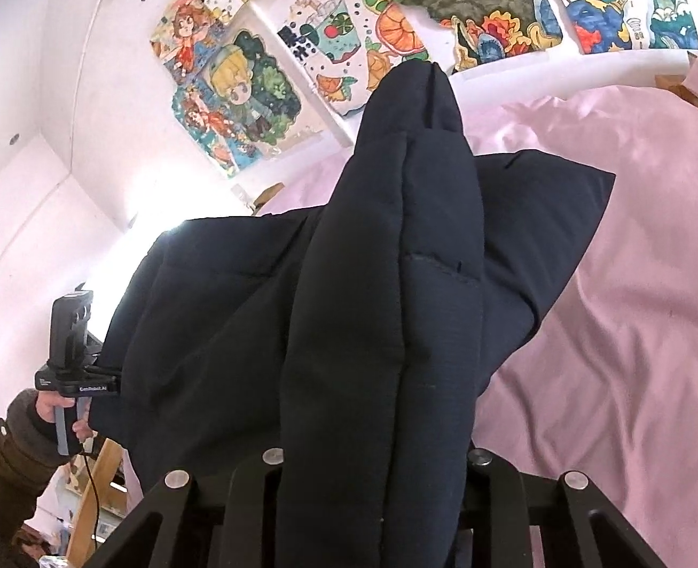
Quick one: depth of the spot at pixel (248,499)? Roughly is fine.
0.06 m
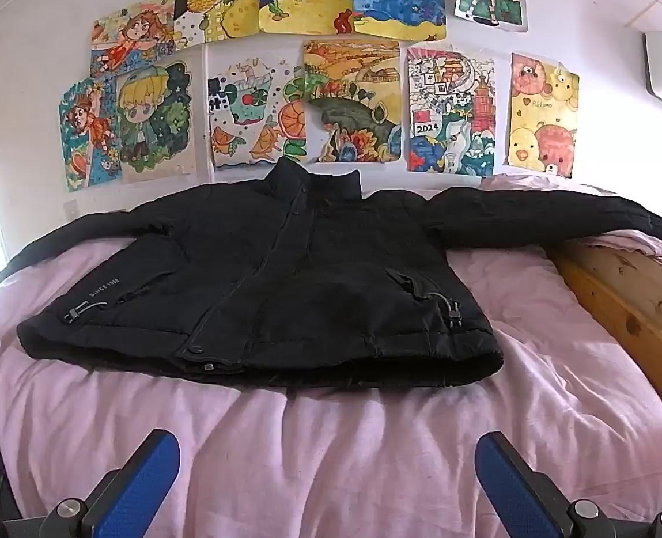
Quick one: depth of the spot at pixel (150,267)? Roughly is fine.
0.47 m
